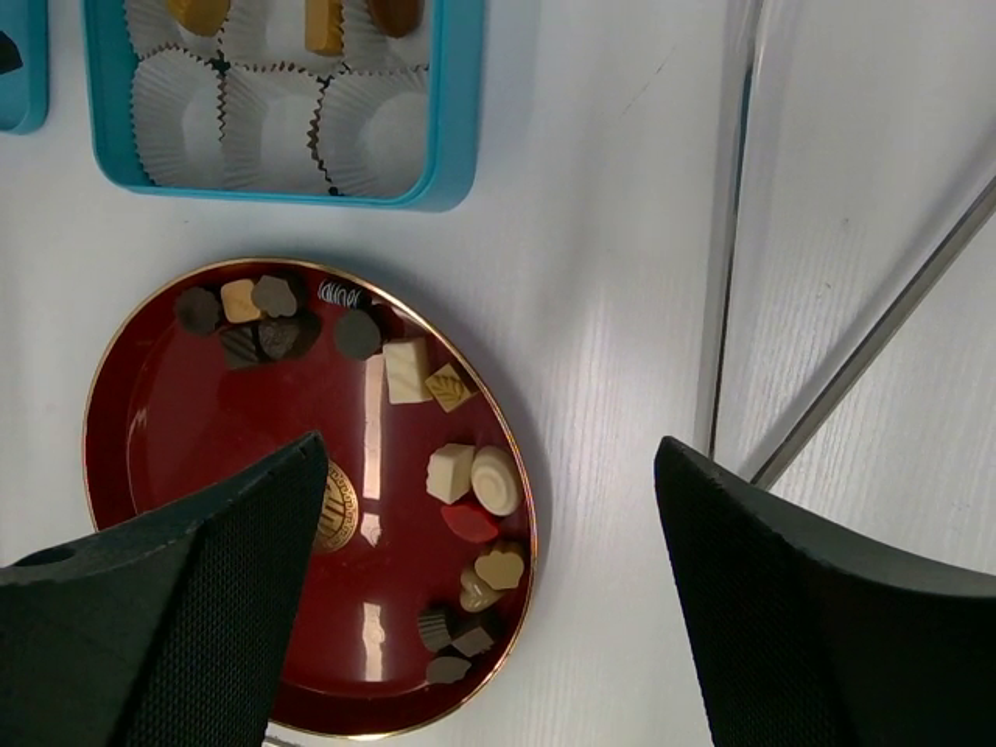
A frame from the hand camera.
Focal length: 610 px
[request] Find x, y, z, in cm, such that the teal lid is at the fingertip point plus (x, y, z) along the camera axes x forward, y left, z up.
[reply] (20.6, 27.2, 21.2)
